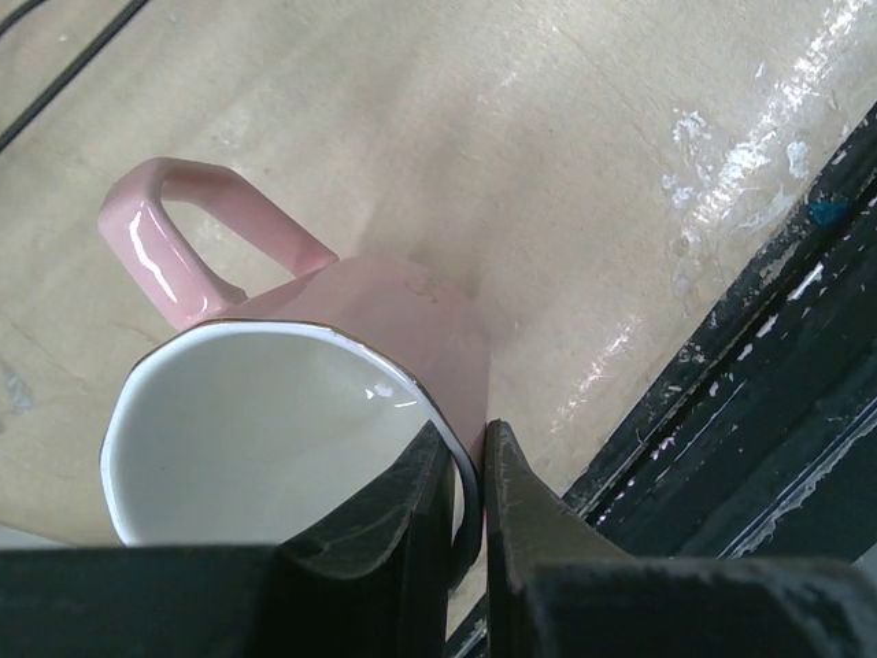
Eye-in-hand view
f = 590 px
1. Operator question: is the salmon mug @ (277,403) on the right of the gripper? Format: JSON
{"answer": false}
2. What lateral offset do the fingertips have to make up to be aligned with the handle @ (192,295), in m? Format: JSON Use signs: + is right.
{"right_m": -0.059}
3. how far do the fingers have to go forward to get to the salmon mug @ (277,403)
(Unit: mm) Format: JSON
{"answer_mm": 17}
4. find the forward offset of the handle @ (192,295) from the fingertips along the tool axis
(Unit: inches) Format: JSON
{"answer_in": 0.4}
